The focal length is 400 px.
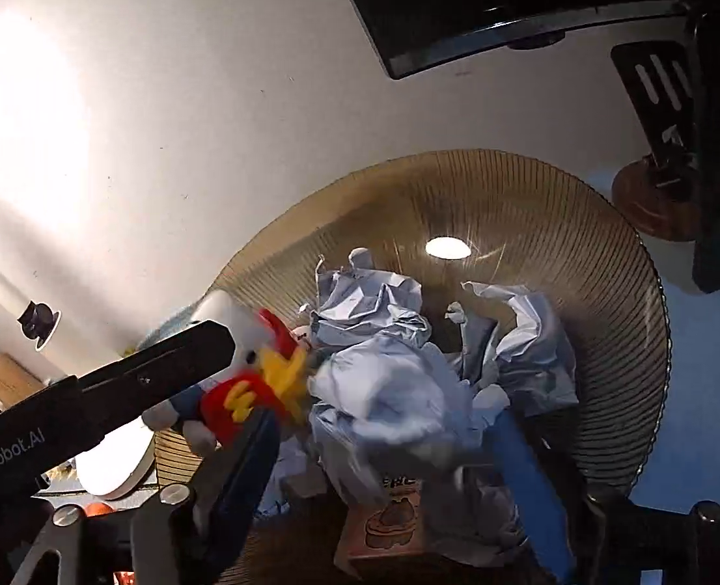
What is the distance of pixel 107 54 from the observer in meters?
0.198

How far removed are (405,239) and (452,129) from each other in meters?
0.087

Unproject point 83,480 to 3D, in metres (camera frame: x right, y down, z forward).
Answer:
(-0.277, 0.179, 0.293)

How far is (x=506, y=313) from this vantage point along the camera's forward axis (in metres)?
0.167

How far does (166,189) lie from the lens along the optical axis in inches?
11.00

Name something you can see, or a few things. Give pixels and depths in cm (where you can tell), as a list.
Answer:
- phone stand [666,122]: 17.8 cm
- plush [248,369]: 18.1 cm
- blurred paper ball [398,402]

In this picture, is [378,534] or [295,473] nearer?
[378,534]

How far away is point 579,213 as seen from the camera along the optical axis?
0.572ft

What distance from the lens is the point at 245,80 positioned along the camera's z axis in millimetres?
228

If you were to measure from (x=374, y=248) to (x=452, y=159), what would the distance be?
90 millimetres

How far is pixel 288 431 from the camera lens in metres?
0.176

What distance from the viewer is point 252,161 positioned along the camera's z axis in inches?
10.68

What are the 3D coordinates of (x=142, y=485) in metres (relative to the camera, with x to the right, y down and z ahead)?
(-0.189, 0.161, 0.277)

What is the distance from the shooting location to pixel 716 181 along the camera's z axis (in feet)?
0.443

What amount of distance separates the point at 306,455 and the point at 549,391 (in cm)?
11.1

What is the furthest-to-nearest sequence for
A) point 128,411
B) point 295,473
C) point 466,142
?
1. point 466,142
2. point 295,473
3. point 128,411

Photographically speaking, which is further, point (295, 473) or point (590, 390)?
point (295, 473)

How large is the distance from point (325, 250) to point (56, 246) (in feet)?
0.873
